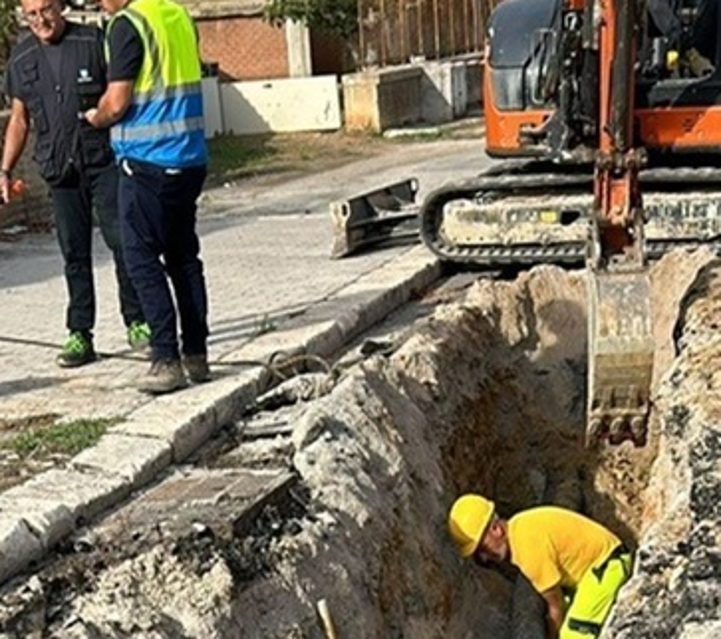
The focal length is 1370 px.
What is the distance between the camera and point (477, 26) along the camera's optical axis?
28536 millimetres

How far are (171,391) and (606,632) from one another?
256 cm

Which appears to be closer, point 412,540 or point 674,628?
point 674,628

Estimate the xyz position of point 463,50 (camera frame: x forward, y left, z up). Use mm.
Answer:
(27918, -2080, 5419)

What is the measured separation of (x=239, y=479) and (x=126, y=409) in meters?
0.93

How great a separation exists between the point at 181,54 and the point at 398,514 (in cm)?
230

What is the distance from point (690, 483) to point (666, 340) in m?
2.81

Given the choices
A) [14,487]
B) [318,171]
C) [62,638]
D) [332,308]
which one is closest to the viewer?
[62,638]

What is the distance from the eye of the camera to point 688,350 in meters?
7.49

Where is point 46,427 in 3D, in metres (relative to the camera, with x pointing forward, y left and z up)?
(6.04, 1.39, -0.48)

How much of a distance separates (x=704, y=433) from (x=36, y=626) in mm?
3137

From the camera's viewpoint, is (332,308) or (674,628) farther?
(332,308)

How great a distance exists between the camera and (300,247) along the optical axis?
11.3 metres

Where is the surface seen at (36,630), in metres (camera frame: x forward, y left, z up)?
(4.32, 1.03, -0.99)

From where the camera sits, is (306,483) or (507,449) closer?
(306,483)

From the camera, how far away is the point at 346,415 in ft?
21.0

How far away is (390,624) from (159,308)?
179 centimetres

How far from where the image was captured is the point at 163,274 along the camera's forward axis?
6343 mm

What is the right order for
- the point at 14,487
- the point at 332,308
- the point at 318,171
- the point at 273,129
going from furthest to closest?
the point at 273,129
the point at 318,171
the point at 332,308
the point at 14,487

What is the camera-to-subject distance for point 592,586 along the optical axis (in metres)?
5.95

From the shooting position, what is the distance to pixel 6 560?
184 inches

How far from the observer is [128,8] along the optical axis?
618 centimetres

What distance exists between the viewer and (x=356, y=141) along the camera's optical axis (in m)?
21.9
